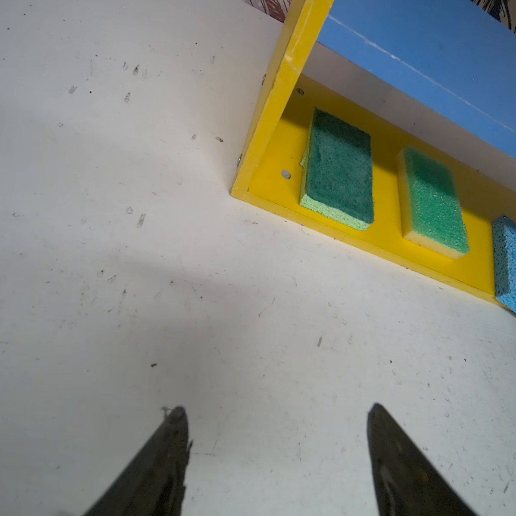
The distance from the fingertips to the green sponge @ (x=336, y=181) is 20.9 cm.
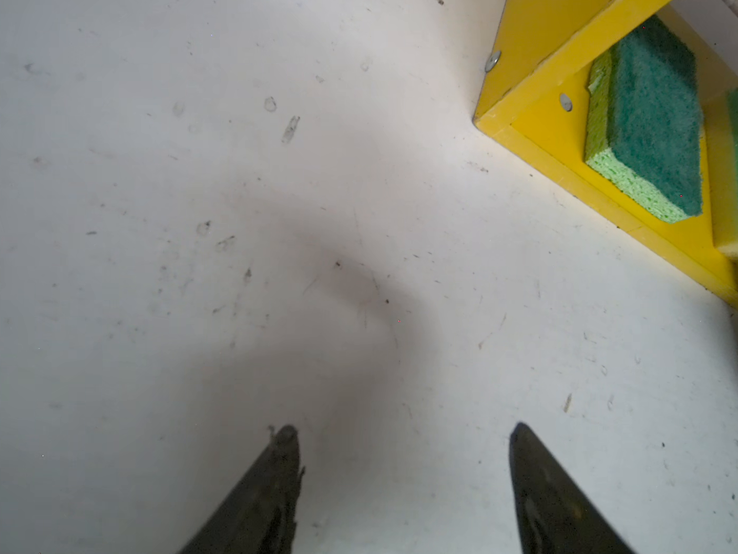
The distance from the fingertips to the green sponge @ (x=644, y=114) is 18.7 cm.
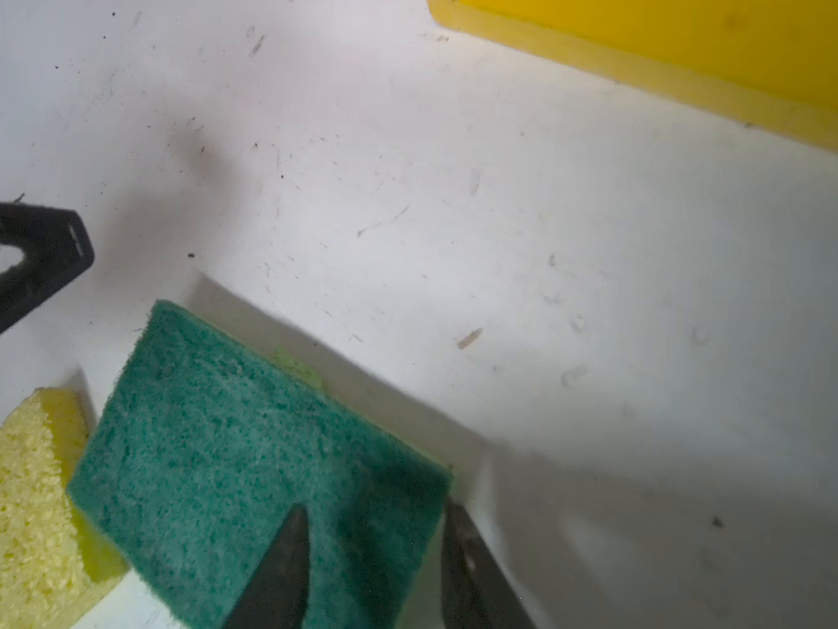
The distance from the fingertips to the dark green foam sponge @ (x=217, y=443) is 5.8 cm.
